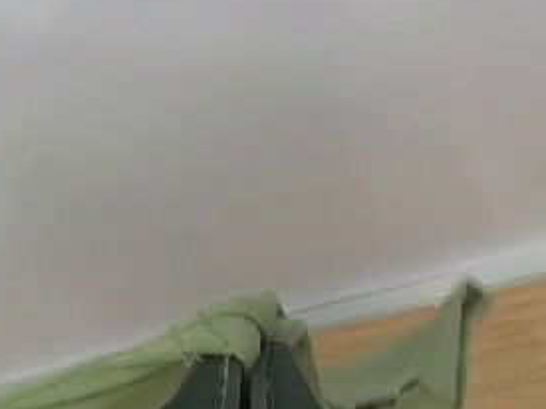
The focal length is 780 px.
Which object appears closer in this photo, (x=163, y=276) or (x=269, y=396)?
(x=269, y=396)

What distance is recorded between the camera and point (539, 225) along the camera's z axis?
0.704m

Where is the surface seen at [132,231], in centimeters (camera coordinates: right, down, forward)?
(-12.6, 2.5, 69.7)

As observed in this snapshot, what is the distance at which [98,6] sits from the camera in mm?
515

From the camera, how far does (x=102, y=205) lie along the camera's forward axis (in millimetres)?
669

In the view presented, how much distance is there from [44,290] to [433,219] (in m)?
0.384

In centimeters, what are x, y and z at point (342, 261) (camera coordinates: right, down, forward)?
(6.6, 5.4, 73.9)

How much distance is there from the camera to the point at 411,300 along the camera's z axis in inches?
29.54

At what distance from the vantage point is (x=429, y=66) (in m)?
0.561

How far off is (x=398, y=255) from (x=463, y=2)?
10.94 inches

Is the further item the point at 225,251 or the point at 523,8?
the point at 225,251

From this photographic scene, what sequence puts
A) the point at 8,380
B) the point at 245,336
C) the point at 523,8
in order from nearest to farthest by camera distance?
the point at 245,336, the point at 523,8, the point at 8,380

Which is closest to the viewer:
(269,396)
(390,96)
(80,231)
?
(269,396)

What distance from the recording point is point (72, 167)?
0.631 m

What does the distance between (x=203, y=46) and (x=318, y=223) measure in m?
0.217

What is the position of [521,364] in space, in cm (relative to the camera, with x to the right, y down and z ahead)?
(21.5, 13.9, 66.7)

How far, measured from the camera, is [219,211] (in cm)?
68.0

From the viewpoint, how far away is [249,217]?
0.686 m

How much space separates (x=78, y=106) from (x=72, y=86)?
0.065 feet

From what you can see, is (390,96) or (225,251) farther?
(225,251)

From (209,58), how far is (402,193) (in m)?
0.215

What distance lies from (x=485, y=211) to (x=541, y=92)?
13.8 centimetres

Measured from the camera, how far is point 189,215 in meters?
0.681
